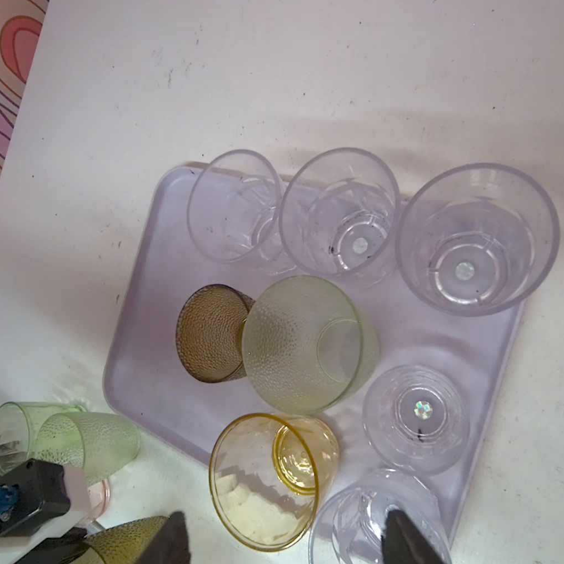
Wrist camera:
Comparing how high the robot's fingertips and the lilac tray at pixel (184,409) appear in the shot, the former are lower.
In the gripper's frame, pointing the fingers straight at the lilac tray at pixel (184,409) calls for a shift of 10 cm left and 17 cm down.
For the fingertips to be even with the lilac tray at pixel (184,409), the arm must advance 25 cm.
